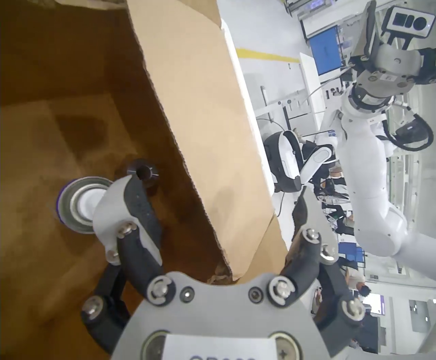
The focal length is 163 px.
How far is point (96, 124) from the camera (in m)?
0.202
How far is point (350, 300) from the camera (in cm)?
6.2
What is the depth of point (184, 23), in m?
0.119
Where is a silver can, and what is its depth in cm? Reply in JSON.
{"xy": [75, 208], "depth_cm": 10.9}
